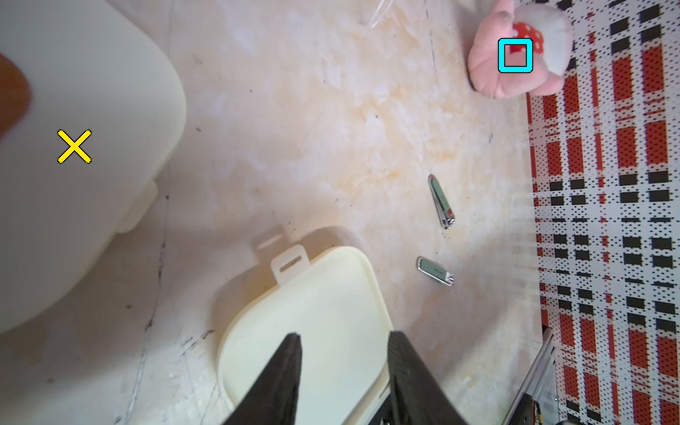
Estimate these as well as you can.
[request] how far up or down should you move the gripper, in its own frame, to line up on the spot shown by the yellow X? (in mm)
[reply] Up 71 mm
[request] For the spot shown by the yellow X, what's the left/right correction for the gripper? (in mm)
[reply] Left 81 mm
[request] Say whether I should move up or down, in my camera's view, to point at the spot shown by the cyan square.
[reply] Up
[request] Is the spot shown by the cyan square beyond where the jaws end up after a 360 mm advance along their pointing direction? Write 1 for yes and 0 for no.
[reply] 0
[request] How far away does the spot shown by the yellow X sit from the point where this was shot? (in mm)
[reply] Approx. 72 mm
